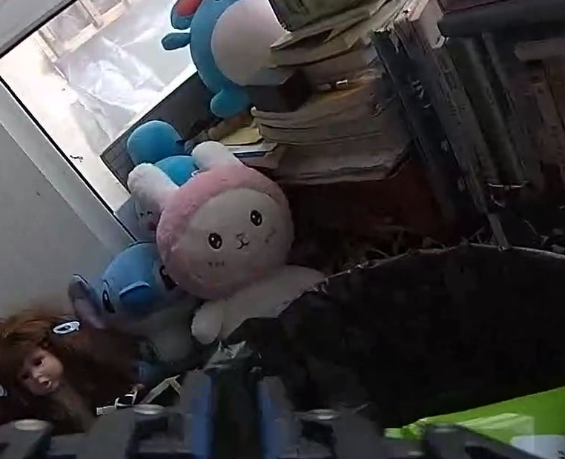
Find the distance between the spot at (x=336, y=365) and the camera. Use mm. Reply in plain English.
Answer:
The estimated depth of the spot at (x=336, y=365) from the camera is 352 millimetres.
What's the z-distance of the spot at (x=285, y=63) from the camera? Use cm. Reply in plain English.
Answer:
The spot at (x=285, y=63) has a depth from the camera of 64.3 centimetres.
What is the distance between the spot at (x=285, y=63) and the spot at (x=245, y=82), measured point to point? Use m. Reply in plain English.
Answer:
A string stretched from the spot at (x=285, y=63) to the spot at (x=245, y=82) would measure 0.110 metres.
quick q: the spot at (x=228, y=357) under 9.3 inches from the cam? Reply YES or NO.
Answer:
NO
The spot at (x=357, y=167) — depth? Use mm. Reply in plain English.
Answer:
The depth of the spot at (x=357, y=167) is 611 millimetres.
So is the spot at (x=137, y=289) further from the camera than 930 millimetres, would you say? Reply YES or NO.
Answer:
NO
